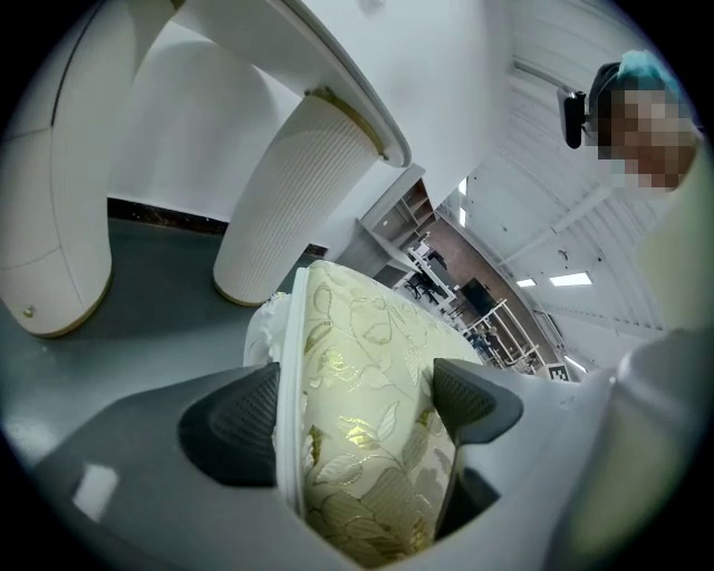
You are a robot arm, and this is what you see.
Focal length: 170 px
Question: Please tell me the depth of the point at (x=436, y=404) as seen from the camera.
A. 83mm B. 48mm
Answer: A.

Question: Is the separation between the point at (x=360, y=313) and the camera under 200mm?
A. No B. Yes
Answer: B.

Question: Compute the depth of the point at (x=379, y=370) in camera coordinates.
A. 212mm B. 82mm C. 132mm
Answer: B.

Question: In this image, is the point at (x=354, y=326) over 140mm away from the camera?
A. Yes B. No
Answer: B.

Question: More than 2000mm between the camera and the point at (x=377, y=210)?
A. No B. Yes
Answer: A.

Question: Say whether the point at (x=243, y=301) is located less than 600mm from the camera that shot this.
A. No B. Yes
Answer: B.

